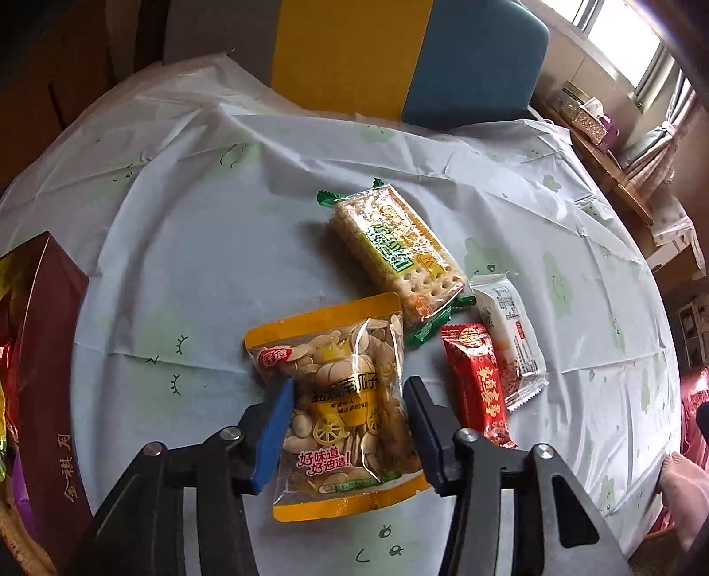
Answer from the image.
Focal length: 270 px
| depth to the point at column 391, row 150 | 22 centimeters |
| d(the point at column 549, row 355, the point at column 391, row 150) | 22 centimeters |
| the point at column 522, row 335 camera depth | 16 centimeters |
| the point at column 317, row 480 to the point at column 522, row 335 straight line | 15 centimeters |
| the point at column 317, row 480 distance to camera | 9 centimeters |
